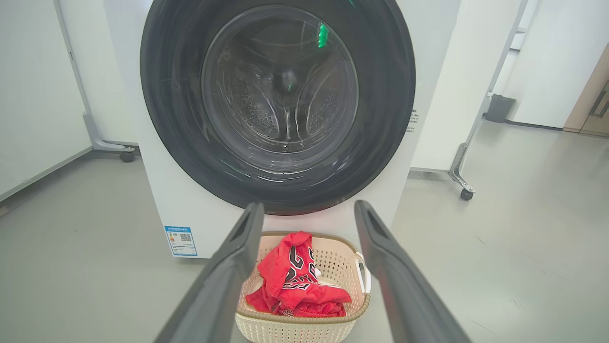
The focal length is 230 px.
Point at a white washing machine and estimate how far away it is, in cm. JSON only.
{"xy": [278, 86], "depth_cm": 45.2}
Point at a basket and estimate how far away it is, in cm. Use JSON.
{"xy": [267, 327], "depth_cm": 38.4}
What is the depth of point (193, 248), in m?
0.58
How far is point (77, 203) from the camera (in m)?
0.73
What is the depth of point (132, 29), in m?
0.34
